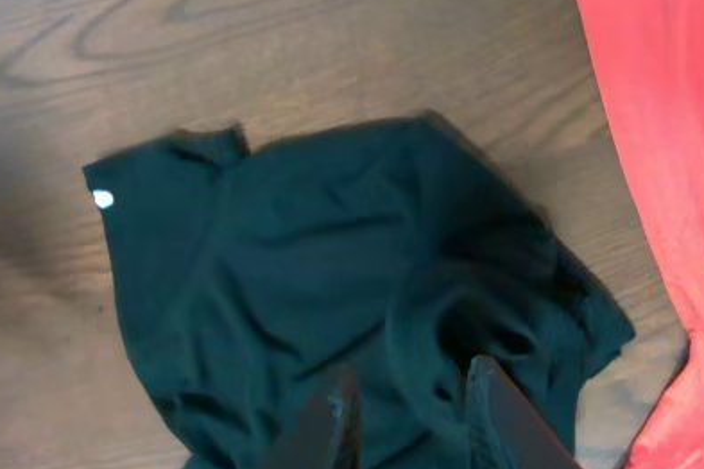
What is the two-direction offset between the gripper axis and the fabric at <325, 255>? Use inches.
2.8 in left; 7.0 in down
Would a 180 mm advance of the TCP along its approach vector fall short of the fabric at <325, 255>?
yes
